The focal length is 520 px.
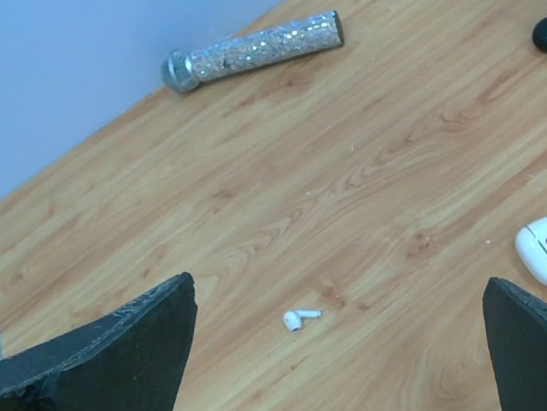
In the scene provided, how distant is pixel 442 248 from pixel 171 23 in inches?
17.99

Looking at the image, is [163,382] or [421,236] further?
[421,236]

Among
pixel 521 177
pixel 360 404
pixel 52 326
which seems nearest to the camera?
pixel 360 404

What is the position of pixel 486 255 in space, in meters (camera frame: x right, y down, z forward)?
(0.173, 0.041, 0.400)

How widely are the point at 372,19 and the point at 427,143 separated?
0.21 m

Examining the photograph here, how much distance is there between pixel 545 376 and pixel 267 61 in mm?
578

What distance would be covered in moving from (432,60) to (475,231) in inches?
8.53

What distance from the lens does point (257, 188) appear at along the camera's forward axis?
1.799ft

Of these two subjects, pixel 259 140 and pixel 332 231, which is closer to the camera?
pixel 332 231

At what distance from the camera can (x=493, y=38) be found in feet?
1.71

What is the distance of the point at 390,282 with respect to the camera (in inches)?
16.74

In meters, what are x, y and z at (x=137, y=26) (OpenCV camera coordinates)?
(-0.163, -0.217, 0.668)

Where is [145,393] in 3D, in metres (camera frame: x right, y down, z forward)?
(-0.027, 0.040, 0.113)

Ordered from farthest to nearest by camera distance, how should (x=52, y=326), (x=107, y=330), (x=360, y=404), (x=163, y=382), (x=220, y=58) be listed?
1. (x=220, y=58)
2. (x=52, y=326)
3. (x=360, y=404)
4. (x=163, y=382)
5. (x=107, y=330)

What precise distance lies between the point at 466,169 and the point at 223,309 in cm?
25.7

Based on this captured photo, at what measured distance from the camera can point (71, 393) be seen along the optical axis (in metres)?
0.08

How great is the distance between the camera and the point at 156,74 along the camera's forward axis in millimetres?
716

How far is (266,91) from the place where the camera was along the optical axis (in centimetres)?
62.7

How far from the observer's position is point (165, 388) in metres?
0.13

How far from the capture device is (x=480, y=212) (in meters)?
0.42

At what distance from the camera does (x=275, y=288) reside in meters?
0.47

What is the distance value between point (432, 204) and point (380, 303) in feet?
0.34

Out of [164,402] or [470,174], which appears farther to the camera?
[470,174]
